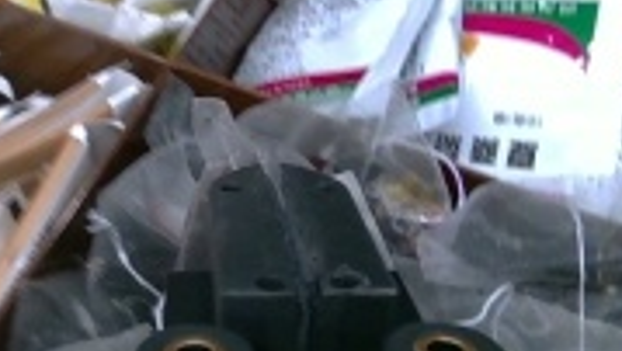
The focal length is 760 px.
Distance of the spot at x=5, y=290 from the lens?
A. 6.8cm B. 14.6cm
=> B
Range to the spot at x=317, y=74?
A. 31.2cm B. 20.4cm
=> B
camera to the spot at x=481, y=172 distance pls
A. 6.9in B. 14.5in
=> A
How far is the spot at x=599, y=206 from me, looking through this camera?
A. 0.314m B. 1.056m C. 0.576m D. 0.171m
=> D
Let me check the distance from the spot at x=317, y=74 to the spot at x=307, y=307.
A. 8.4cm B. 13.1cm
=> B
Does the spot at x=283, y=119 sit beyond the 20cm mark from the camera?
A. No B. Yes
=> A
